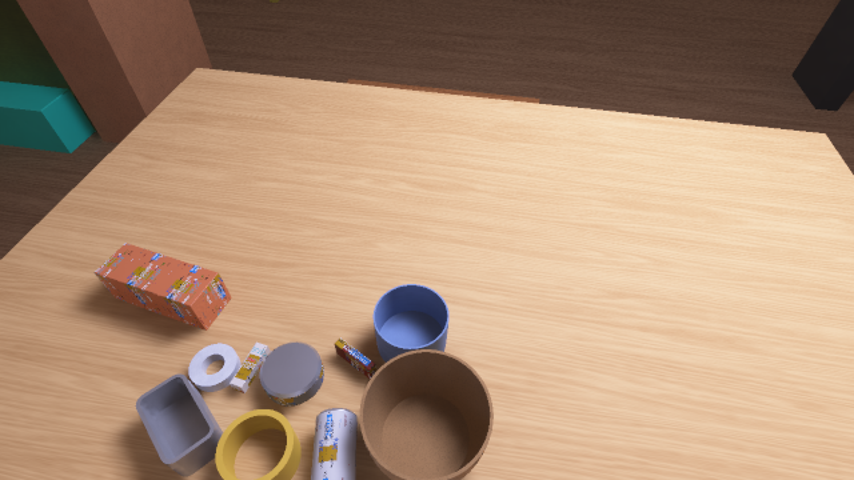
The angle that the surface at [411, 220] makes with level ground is 0°.
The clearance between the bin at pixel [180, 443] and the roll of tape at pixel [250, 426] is 9 mm.
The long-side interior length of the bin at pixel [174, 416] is 99 mm.
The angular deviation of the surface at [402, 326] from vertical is 90°.
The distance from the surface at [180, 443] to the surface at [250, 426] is 96 mm.
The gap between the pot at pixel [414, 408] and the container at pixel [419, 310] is 14 mm.
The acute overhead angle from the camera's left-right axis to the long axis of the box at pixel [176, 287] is 20°.
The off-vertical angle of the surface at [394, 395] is 19°.
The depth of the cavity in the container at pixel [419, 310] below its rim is 68 mm.
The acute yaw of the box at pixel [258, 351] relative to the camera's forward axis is 18°.
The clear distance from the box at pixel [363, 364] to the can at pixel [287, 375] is 26 mm.
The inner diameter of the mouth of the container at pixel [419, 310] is 104 mm.
